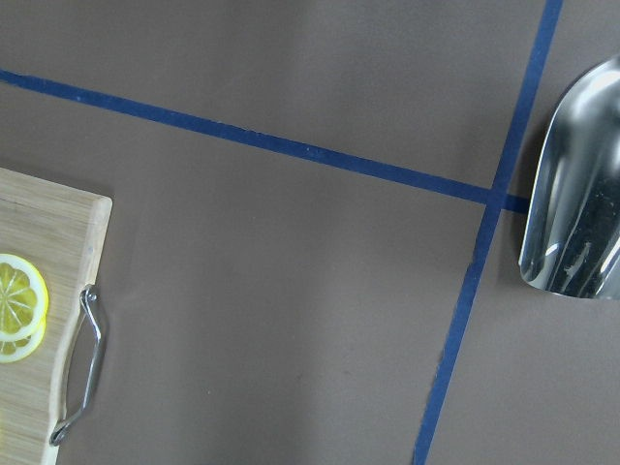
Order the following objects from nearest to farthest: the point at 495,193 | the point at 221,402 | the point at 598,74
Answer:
the point at 598,74, the point at 495,193, the point at 221,402

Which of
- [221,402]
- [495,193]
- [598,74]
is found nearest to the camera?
[598,74]

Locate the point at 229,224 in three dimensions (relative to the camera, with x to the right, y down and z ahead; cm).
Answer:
(-5.6, -0.5, 30.7)

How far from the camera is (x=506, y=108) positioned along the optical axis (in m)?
0.286

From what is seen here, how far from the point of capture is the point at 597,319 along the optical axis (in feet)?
0.957

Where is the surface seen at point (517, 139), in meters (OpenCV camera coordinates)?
(0.132, -0.059, 0.287)

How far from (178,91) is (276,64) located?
6.9 centimetres

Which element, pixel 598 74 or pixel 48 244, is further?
pixel 48 244

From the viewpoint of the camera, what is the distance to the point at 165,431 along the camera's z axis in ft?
1.057

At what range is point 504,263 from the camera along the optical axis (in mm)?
294

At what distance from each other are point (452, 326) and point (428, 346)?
21 mm

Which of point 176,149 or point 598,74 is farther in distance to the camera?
point 176,149

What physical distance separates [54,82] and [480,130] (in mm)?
289

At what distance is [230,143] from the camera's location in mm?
302

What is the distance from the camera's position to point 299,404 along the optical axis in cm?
31.3

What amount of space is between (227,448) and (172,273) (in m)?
0.131

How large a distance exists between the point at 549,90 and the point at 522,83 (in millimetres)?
17

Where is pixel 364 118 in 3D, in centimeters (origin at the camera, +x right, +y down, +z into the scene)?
(3.5, -7.4, 29.4)

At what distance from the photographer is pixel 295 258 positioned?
0.305m

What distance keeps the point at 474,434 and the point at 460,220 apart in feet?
0.480

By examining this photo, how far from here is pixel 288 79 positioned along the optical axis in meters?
0.296

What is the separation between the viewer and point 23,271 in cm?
29.7

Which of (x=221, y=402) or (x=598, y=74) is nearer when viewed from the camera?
(x=598, y=74)
